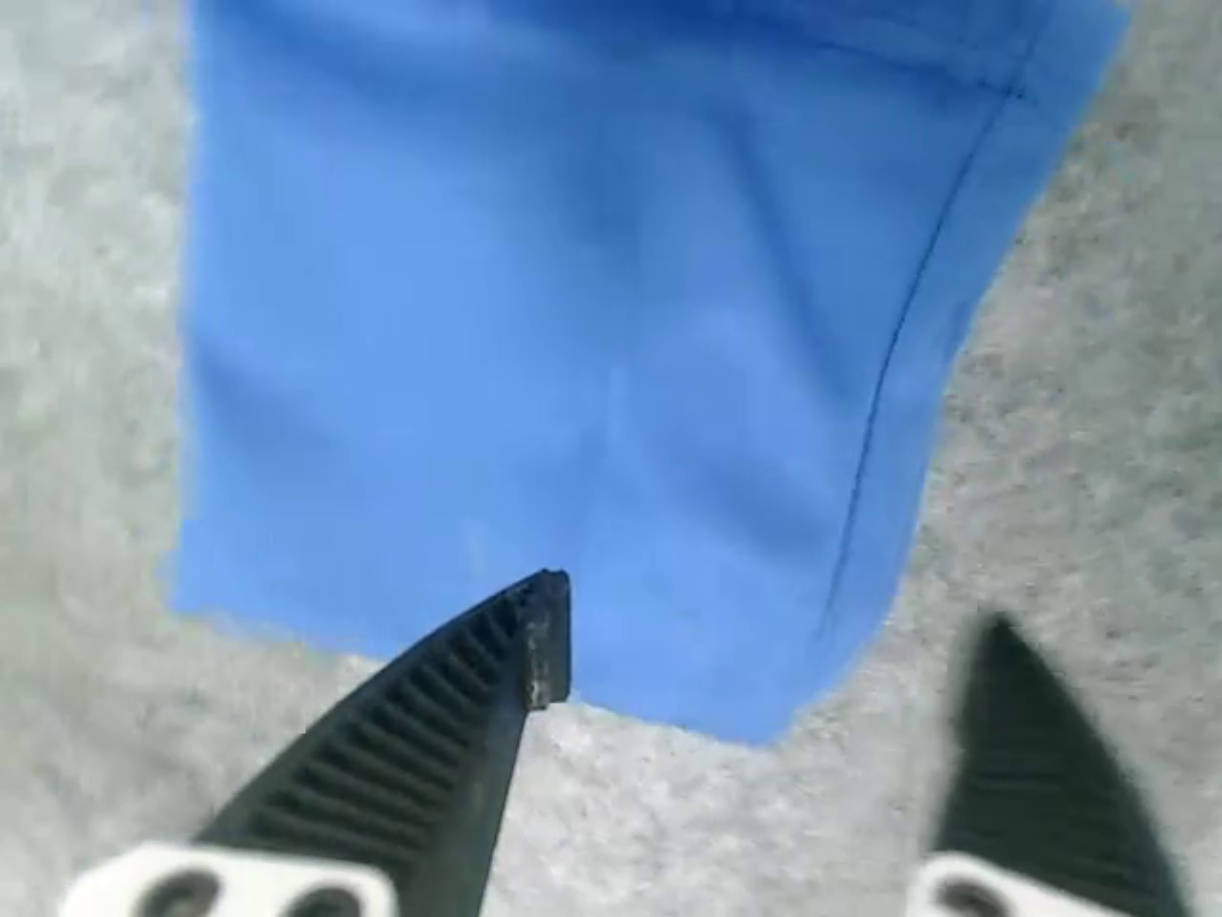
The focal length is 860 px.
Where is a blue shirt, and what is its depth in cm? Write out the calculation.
Location: (575, 323)
Edges: (183, 353), (947, 371)
Span in pixels = √((947 - 183)² + (371 - 353)²) = 764 px
True span ≈ 16.2 cm
Depth = focal length × true span / span in pixels = 860 × 16.2 / 764 = 18.2 cm
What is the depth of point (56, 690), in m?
0.220
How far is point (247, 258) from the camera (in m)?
0.177
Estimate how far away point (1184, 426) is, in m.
0.182
